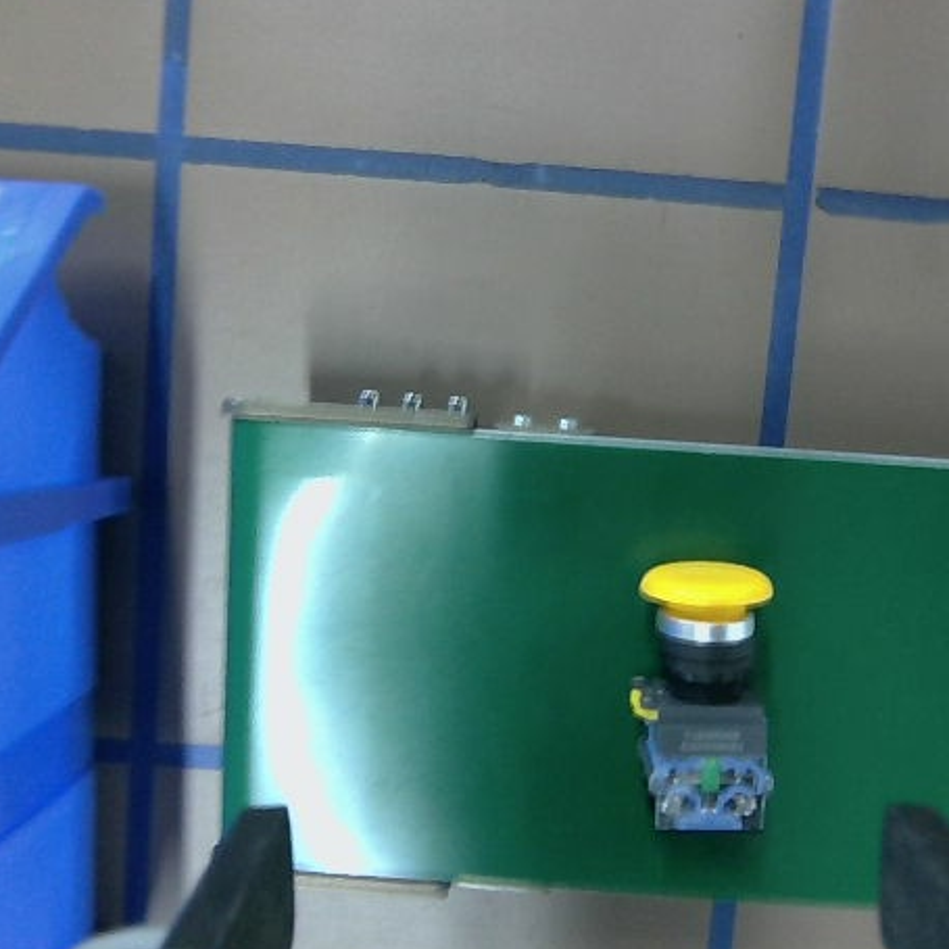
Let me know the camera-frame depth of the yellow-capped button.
302 millimeters
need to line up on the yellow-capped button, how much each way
right: 40 millimeters and up: 6 millimeters
